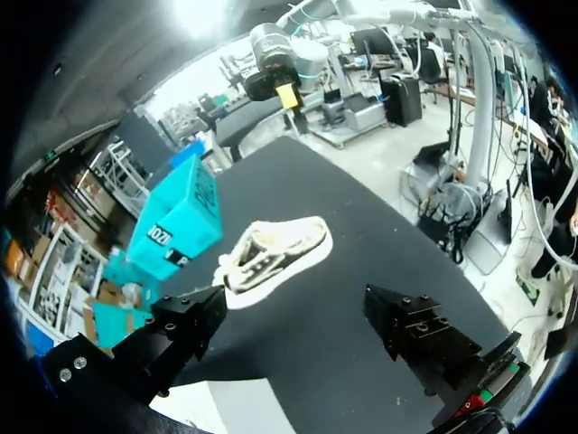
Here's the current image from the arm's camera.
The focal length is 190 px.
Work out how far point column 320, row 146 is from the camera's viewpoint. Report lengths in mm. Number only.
2052
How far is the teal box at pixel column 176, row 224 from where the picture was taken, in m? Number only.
0.421
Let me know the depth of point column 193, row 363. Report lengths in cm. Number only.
29.0
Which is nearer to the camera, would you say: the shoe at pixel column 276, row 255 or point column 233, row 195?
shoe at pixel column 276, row 255
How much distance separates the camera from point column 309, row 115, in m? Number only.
2.729
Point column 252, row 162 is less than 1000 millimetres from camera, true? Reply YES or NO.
YES.
